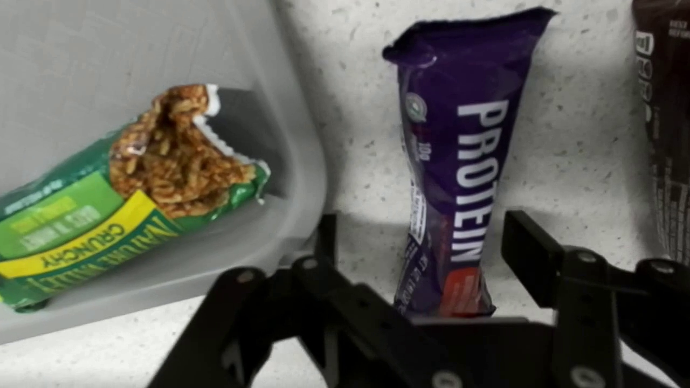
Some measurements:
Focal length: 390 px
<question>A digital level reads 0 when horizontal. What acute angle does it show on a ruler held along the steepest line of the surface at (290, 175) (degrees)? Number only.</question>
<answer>49</answer>
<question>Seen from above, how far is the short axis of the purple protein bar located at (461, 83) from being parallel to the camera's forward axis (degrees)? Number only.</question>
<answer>89</answer>
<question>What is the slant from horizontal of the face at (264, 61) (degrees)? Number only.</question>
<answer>2</answer>
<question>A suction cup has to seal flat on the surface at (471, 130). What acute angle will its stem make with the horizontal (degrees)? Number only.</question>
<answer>81</answer>
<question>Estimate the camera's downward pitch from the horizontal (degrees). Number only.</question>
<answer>55</answer>
